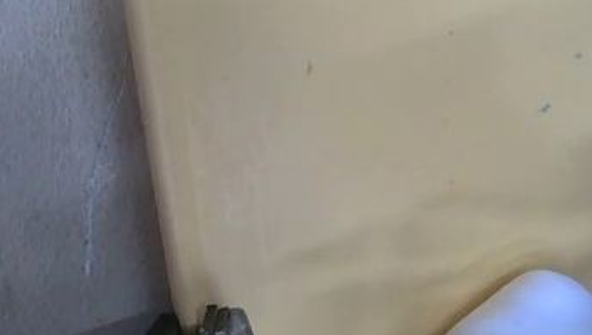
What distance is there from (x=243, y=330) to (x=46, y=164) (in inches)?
1.80

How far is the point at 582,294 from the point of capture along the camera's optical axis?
19.7 centimetres

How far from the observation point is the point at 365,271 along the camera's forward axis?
16.8 cm

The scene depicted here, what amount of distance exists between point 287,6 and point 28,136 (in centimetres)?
5.3

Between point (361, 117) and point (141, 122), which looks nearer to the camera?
point (141, 122)

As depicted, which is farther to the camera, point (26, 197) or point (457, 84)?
point (457, 84)

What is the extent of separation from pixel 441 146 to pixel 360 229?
0.026 metres

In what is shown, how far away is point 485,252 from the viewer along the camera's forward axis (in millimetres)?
185

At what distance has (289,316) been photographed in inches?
6.34

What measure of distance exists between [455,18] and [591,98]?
0.050 meters

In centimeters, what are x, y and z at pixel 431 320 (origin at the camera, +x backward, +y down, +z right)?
(-18.3, 3.7, 3.3)

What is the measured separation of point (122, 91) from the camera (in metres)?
0.130

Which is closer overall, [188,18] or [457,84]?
[188,18]

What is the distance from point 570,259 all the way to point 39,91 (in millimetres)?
145

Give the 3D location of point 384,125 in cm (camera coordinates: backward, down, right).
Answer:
(-15.9, -0.9, 1.8)

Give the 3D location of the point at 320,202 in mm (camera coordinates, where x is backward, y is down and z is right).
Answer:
(-156, 7, 5)

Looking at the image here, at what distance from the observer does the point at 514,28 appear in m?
0.169

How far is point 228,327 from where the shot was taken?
0.134m

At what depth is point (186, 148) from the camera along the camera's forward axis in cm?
13.8

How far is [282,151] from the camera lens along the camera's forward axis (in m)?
0.148

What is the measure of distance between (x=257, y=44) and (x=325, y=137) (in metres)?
0.025
